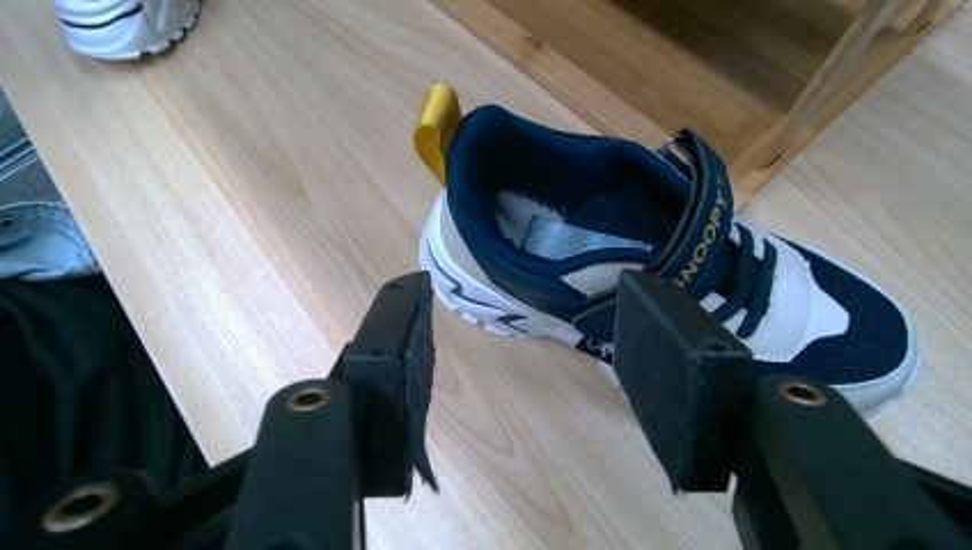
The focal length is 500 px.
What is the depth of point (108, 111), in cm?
34.8
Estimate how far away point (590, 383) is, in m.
0.242
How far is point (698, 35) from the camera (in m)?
0.310
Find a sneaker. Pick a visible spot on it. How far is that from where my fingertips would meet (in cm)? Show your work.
Where the fingertips would meet: pixel (524, 313), depth ≈ 11.2 cm
Sneaker: pixel (565, 209), depth ≈ 21.8 cm
Ahead = object depth − fingertip depth = 21.8 − 11.2 = 10.6 cm
Right of the fingertips ≈ 2.6 cm
Down from the fingertips ≈ -3.8 cm
Total distance = √(ahead² + right² + down²) = √(10.6² + 2.6² + (-3.8)²) = 11.6 cm
